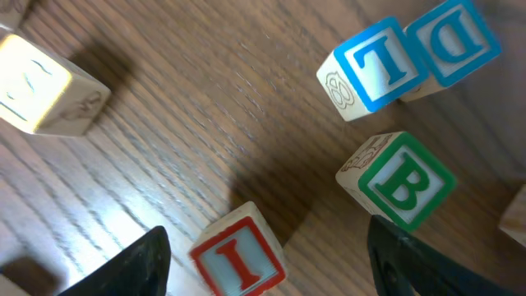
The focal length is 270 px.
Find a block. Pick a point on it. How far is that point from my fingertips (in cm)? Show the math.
Where the fingertips would meet: at (259, 244), depth ≈ 9.5 cm
Block: at (397, 180), depth ≈ 10.5 cm
Forward = object depth - fingertip depth = 10.5 - 9.5 = 1.0 cm
Right of the fingertips ≈ 5.4 cm
Down from the fingertips ≈ -2.2 cm
Straight-line distance = √(forward² + right² + down²) = √(1.0² + 5.4² + (-2.2)²) = 5.9 cm
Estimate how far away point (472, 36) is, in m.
0.11
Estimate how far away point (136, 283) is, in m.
0.07
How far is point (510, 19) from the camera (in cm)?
13.8
